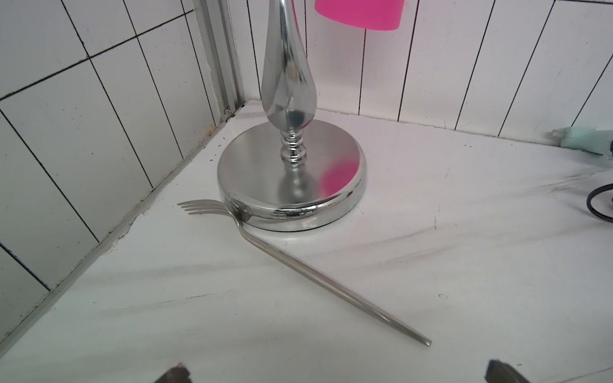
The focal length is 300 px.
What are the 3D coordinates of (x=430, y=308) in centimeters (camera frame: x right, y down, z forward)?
(8.8, 7.8, 20.4)

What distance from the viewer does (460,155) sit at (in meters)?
0.334

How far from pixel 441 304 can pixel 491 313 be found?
0.035 m

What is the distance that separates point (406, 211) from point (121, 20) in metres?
0.325

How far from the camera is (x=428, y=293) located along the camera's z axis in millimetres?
212

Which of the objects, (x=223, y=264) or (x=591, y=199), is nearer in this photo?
(x=223, y=264)

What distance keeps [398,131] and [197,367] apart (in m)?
0.314

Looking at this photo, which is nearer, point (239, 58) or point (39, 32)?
point (39, 32)

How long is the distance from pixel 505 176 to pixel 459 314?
17.7cm

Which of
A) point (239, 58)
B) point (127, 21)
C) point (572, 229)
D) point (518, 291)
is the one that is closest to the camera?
point (518, 291)

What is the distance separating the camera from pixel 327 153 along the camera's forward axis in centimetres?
31.1

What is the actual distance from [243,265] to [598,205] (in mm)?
335

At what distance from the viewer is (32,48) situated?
0.253 m

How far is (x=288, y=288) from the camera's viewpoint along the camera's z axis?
22.0cm

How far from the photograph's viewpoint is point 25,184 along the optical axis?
0.260m

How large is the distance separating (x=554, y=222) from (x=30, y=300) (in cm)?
44.8

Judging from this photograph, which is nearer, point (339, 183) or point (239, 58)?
point (339, 183)

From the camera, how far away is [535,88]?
331mm

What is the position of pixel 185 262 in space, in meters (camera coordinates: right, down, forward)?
(-0.094, 0.053, 0.240)

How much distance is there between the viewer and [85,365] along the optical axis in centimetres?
18.9

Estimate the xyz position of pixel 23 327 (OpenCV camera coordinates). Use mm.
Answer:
(-189, 86, 213)

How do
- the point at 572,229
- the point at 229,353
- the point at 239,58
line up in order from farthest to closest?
the point at 239,58
the point at 572,229
the point at 229,353

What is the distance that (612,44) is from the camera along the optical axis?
289 mm
